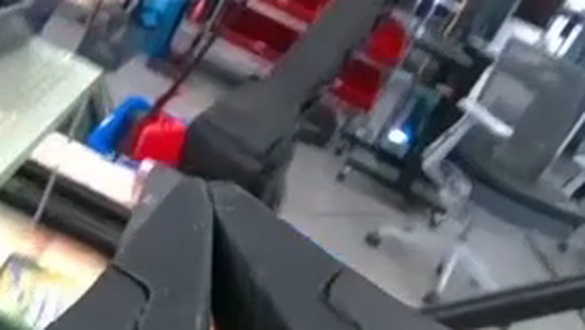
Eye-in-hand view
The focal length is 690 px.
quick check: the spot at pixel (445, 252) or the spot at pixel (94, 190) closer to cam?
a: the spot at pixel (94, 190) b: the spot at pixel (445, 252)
a: the spot at pixel (94, 190)
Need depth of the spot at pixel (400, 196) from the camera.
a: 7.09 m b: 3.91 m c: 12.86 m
b: 3.91 m
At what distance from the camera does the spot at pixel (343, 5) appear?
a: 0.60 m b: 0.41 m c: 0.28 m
a: 0.60 m
